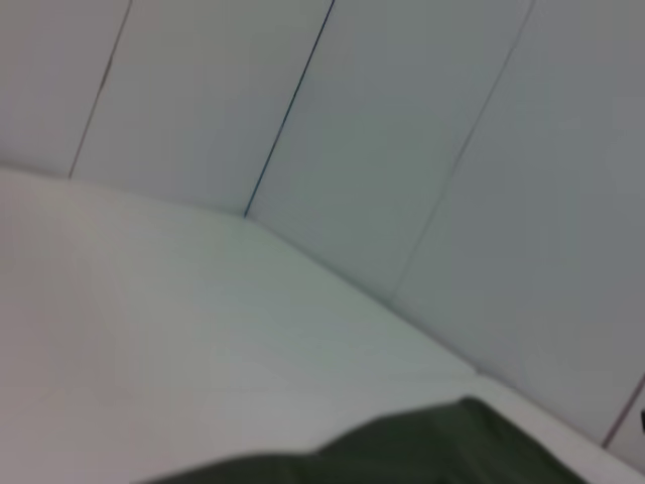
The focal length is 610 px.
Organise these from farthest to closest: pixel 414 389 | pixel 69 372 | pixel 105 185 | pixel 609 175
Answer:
pixel 105 185
pixel 609 175
pixel 414 389
pixel 69 372

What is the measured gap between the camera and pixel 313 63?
3.932 ft

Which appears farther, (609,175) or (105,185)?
(105,185)

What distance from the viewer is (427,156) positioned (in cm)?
103.6

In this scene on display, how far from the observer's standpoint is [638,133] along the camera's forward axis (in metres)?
0.839

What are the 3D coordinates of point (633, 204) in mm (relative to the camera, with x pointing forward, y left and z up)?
(833, -426, 57)

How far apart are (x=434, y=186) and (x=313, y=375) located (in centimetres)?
49.5

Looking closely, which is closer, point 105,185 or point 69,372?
point 69,372

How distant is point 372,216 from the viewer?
3.588 ft

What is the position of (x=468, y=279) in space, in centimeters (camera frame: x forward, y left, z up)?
(97.0, -24.0, -5.3)

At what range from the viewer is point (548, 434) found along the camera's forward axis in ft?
2.551

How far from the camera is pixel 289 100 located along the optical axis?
121.6cm

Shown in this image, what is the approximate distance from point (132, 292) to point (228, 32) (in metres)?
0.581

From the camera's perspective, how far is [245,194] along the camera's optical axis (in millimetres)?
1249

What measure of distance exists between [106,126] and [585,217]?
73.0cm

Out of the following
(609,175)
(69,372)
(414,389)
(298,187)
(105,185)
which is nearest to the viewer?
(69,372)

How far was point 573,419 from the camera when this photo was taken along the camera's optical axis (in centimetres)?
84.6

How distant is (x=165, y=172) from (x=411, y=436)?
69.2cm

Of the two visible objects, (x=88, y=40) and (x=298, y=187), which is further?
(x=298, y=187)

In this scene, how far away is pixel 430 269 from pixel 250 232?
34.4 cm

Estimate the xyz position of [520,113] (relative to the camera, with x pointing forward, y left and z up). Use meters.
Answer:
(0.946, -0.313, 0.203)

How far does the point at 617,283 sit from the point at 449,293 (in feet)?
0.802

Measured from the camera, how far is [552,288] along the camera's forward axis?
2.911 ft
